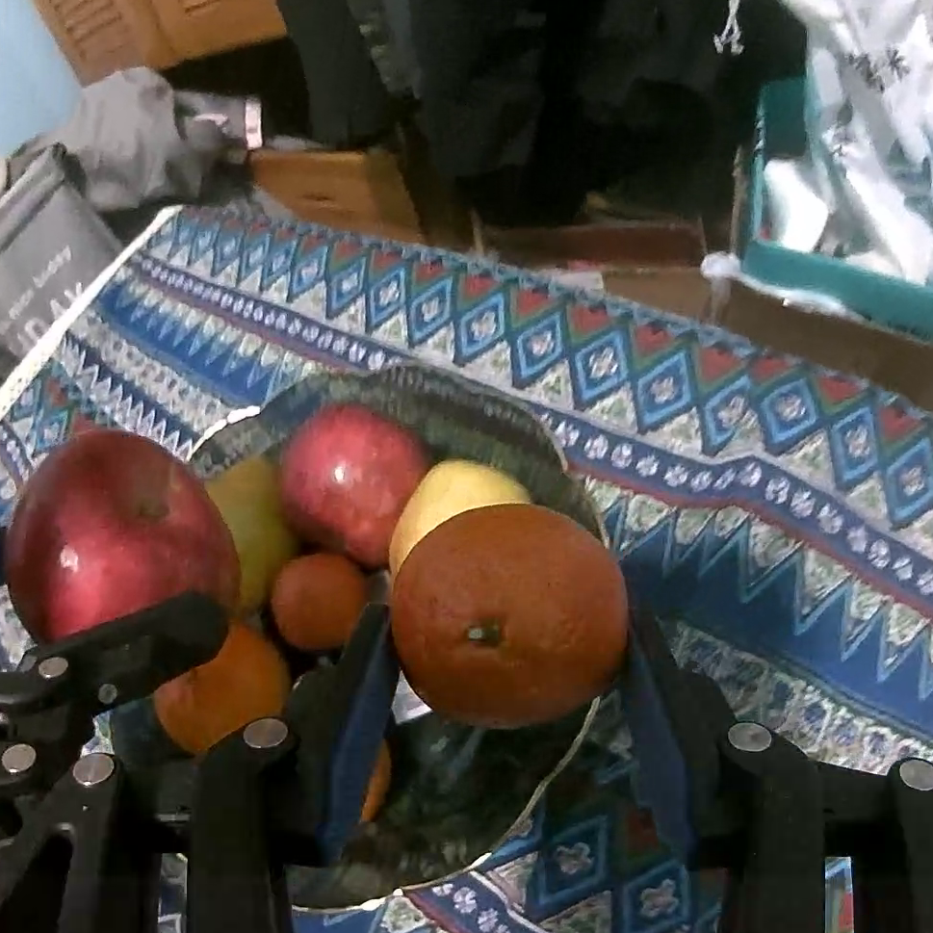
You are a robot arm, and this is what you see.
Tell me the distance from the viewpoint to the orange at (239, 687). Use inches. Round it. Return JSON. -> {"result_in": 8}
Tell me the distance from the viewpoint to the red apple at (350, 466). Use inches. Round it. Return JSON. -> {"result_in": 9}
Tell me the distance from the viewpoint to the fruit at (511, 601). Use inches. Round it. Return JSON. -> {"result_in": 4}
